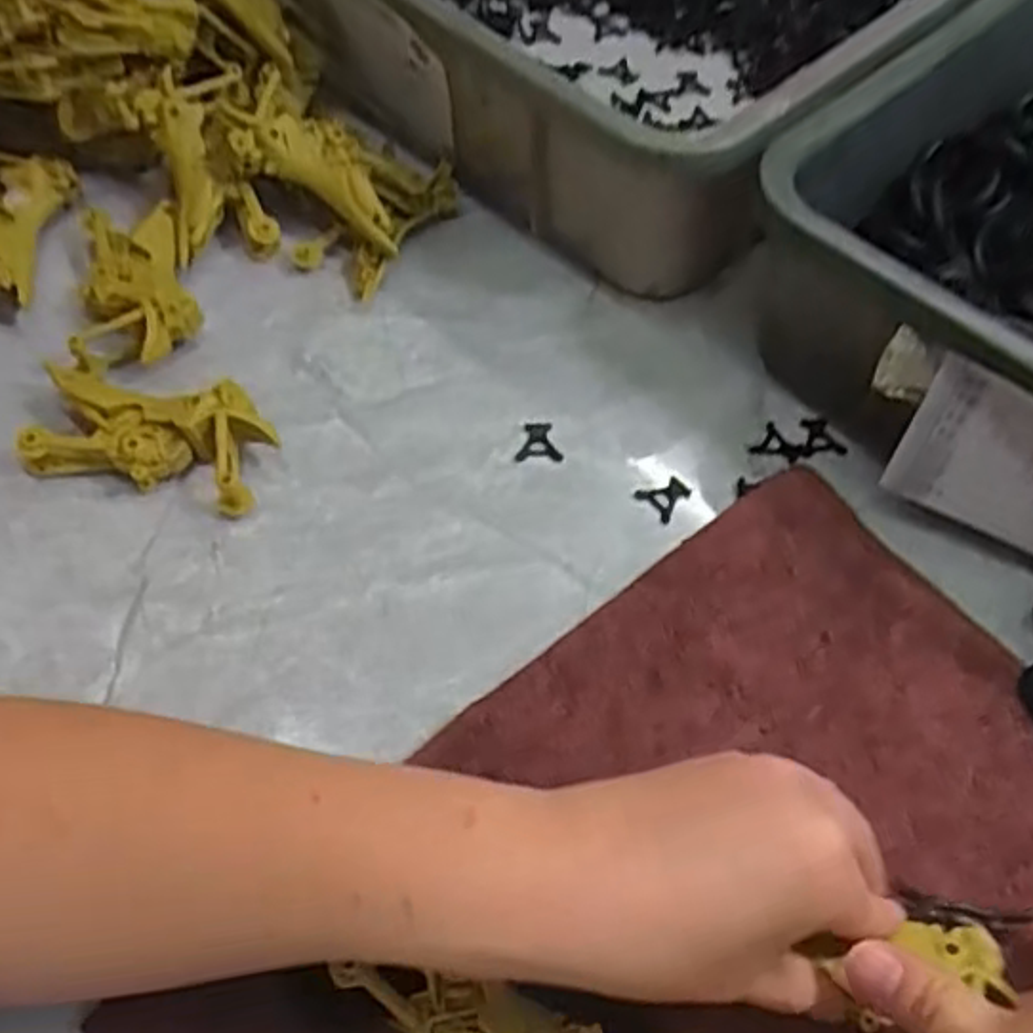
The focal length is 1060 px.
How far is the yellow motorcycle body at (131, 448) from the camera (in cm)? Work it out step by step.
Edge pixels: (17, 438), (251, 490)
Actual size ~ 10.0 cm
Size in the image = sqrt((251 - 17)**2 + (490 - 438)**2) = 240 px
Distance from the camera = focal length * actual size / size in the image = 1060 * 10.0 / 240 = 44.2 cm
